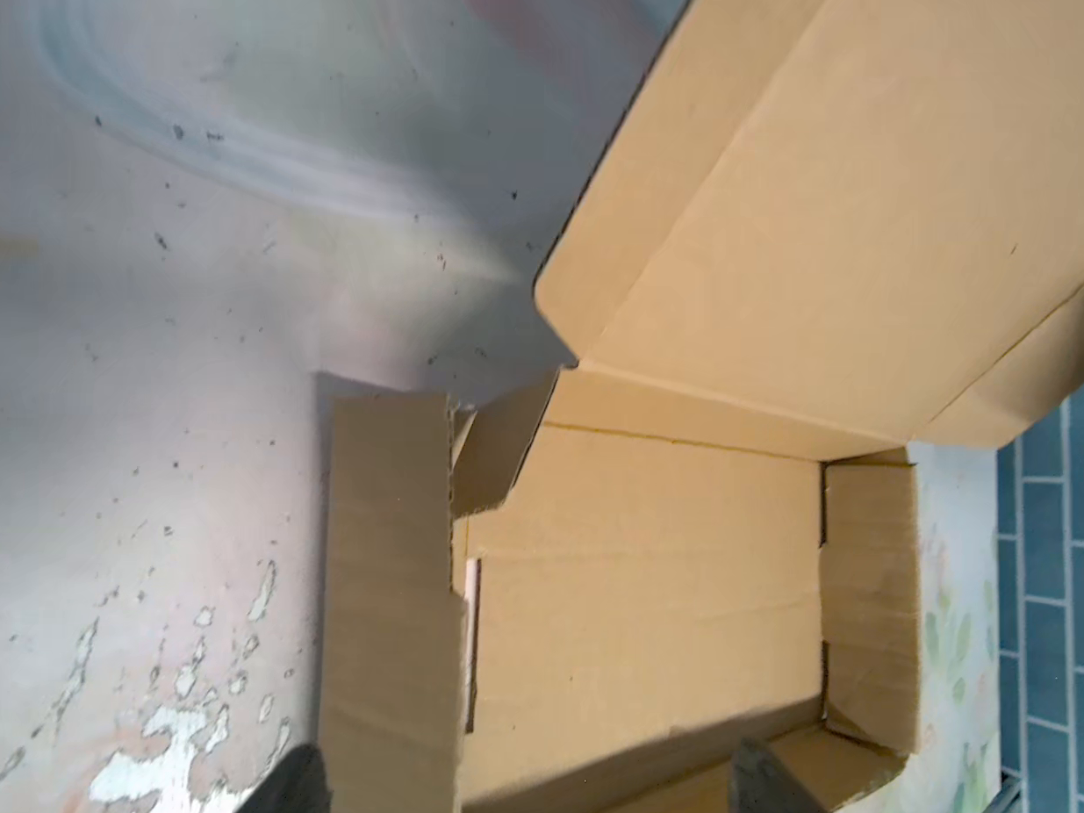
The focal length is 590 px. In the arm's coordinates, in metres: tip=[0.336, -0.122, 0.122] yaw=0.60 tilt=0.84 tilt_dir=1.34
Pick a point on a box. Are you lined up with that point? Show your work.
Box: pixel (979, 51)
Going straight down, the gripper lands at: (278, 627)
Offset right in the image: about 0.091 m
Offset up in the image: about 0.127 m
Image right, in the arm's axes = (cos(yaw), sin(yaw)) = (cos(0.60), sin(0.60)) = (0.825, 0.565)
Image up, in the arm's axes = (-sin(yaw), cos(yaw)) = (-0.565, 0.825)
Move = offset right * image right + offset up * image up = 0.091 * (0.825, 0.565) + 0.127 * (-0.565, 0.825) = (0.003, 0.156) m
Goal = tip + move = (0.336, -0.122) + (0.003, 0.156) = (0.339, 0.034) m
Length of the move = sqrt(0.003^2 + 0.156^2) = 0.156 m
Lined up (within 0.02 m)? 0.156 >= 0.02, so no
